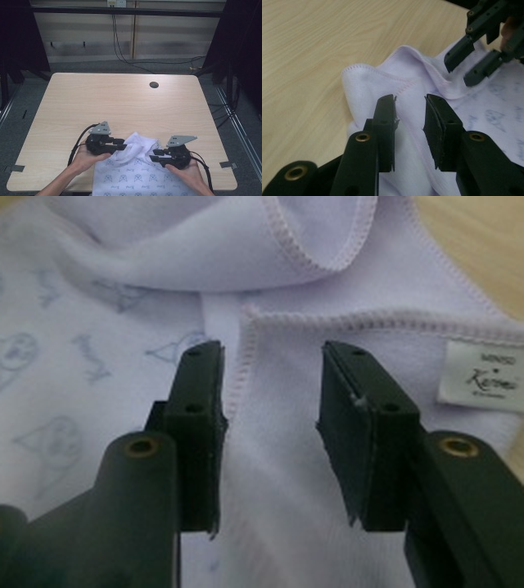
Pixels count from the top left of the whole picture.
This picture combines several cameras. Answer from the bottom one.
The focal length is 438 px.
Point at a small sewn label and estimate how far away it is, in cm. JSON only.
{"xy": [494, 373], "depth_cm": 12.1}
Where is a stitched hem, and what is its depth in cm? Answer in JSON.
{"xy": [251, 325], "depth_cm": 15.4}
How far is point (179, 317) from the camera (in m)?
0.18
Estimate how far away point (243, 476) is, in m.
0.13
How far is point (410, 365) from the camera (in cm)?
12.8
